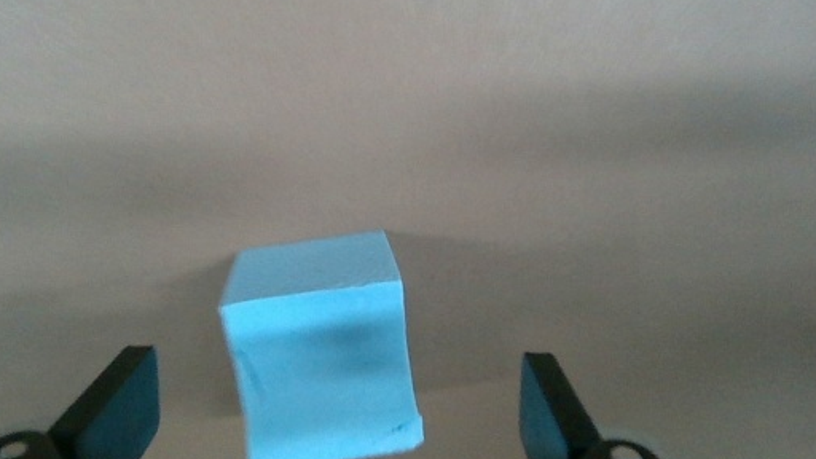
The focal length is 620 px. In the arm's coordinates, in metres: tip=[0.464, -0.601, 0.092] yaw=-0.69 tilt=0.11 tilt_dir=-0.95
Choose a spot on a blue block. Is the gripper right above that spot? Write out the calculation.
Blue block: at (321, 354)
Going straight down, the gripper lands at: (337, 345)
Error right in the image ≈ -0.004 m
Error up in the image ≈ -0.003 m
Image right, in the arm's axes = (cos(yaw), sin(yaw)) = (cos(-0.69), sin(-0.69)) = (0.771, -0.637)
Image up, in the arm's axes = (-sin(yaw), cos(yaw)) = (0.637, 0.771)
Move = error right × image right + error up × image up = -0.004 × (0.771, -0.637) + (-0.003) × (0.637, 0.771) = (-0.005, 0.000) m
New position = tip + move = (0.464, -0.601) + (-0.005, 0.000) = (0.459, -0.601) m
Length of the move = √((-0.005)² + 0.000²) = 0.005 m
Lined up (within 0.02 m)? 0.005 < 0.02, so yes
